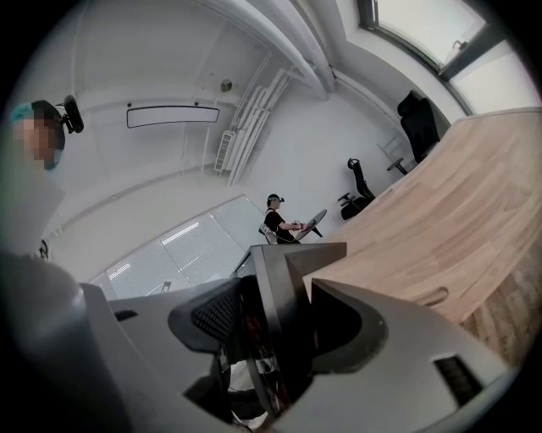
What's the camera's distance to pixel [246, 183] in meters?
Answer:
approximately 3.4 m
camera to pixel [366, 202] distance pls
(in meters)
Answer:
approximately 1.7 m
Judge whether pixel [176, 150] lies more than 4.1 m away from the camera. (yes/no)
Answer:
no
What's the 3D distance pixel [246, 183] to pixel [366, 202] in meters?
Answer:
approximately 2.8 m
